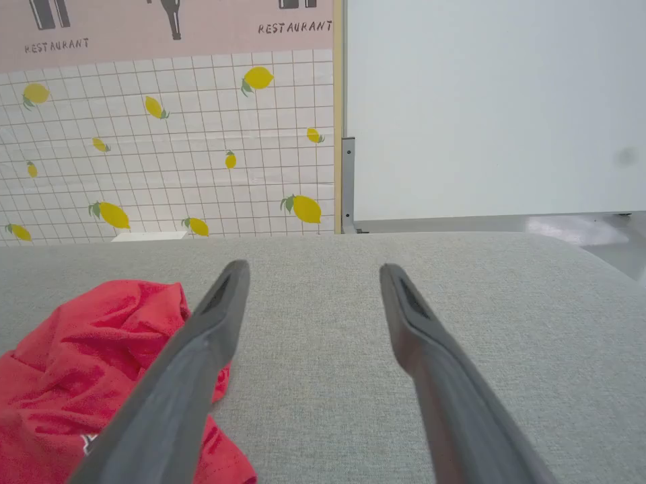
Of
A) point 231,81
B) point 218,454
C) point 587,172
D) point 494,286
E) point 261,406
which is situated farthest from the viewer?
point 587,172

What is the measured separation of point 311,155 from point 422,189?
0.433m

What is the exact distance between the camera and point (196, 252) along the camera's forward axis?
428 millimetres

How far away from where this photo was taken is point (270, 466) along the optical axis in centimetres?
19.3

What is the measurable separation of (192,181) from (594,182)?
1288 millimetres

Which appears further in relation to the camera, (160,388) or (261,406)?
(261,406)

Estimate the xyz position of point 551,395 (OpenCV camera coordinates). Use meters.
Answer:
(0.159, 0.108, 0.237)

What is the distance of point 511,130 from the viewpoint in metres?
1.044

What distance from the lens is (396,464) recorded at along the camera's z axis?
0.636 ft

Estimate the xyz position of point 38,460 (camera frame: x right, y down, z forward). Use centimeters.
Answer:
(-14.0, 10.8, 14.9)

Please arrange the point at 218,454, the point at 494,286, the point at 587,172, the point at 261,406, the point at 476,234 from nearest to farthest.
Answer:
the point at 218,454, the point at 261,406, the point at 494,286, the point at 476,234, the point at 587,172

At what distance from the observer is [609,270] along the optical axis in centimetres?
39.2

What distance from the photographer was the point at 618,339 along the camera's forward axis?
11.37 inches

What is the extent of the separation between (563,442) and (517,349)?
7.5 cm

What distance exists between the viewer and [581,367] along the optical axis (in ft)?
0.857

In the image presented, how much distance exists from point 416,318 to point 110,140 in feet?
3.380

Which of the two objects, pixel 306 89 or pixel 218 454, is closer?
pixel 218 454

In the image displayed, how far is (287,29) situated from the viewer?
2.499 ft

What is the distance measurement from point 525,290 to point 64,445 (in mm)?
386

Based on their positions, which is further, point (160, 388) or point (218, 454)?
point (218, 454)

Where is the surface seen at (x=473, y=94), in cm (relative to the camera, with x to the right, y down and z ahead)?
(44.1, -43.5, 99.3)

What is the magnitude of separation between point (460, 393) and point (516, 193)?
1.256 meters

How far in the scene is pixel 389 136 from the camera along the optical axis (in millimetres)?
1045
